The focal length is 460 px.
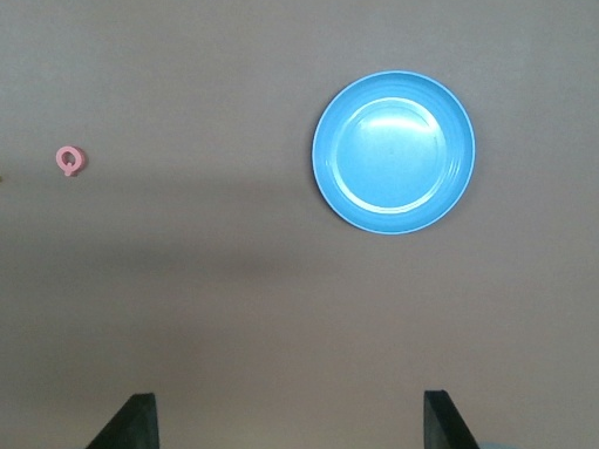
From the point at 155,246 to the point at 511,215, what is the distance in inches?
18.60

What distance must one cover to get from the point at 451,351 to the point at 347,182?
281 millimetres

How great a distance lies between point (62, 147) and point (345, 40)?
0.382 meters

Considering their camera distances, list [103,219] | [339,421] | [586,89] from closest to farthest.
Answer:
[586,89] < [103,219] < [339,421]

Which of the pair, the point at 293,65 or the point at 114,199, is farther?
the point at 114,199

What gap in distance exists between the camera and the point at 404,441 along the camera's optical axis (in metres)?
0.656

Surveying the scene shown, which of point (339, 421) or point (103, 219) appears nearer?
point (103, 219)

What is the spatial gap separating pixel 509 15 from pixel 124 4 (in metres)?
0.459

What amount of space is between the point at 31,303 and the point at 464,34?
67.3cm

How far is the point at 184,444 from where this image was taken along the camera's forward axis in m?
0.677

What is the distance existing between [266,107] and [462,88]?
0.242 m

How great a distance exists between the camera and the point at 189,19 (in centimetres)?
55.3

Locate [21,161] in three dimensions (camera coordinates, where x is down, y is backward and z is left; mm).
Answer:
(-82, -602, 359)

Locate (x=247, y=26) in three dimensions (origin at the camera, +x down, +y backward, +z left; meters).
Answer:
(-0.238, -0.550, 0.061)

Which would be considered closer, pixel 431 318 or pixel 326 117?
pixel 326 117

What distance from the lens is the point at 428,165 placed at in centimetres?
56.4

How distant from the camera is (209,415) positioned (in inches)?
26.16

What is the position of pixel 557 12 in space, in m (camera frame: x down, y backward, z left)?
(-0.252, -0.524, -0.306)

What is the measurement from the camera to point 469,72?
0.544m

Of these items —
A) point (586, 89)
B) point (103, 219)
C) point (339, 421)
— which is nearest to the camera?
point (586, 89)

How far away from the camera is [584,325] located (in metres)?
0.602

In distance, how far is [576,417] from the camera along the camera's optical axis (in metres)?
0.633

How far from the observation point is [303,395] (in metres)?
0.649
